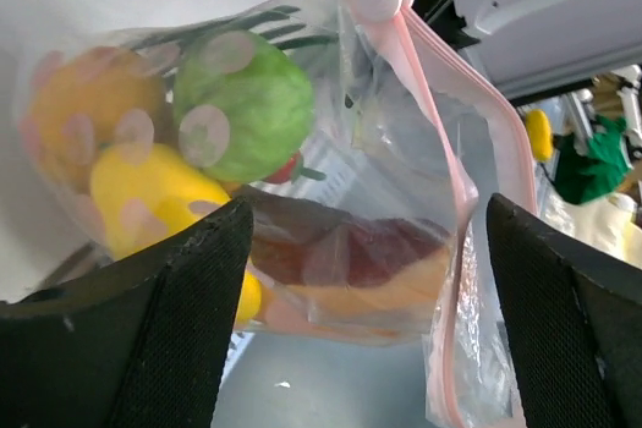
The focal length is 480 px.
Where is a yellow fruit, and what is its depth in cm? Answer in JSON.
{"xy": [538, 127], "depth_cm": 100.1}
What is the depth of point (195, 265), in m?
0.10
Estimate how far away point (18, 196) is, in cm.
30.4
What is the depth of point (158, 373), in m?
0.09
